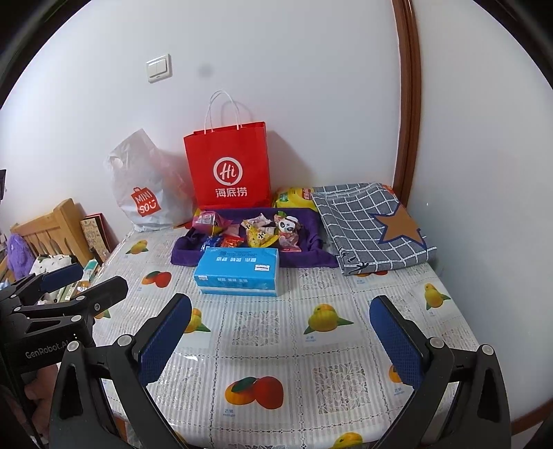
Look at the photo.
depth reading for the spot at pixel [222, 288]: 38.8 centimetres.
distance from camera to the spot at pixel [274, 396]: 23.6 centimetres.
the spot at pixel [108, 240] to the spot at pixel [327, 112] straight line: 109.9 centimetres.
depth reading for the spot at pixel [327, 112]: 57.5 centimetres.
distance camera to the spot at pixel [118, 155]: 42.5 centimetres.
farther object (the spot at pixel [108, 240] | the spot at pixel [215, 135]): The spot at pixel [108, 240].
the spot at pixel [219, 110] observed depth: 55.8 centimetres.
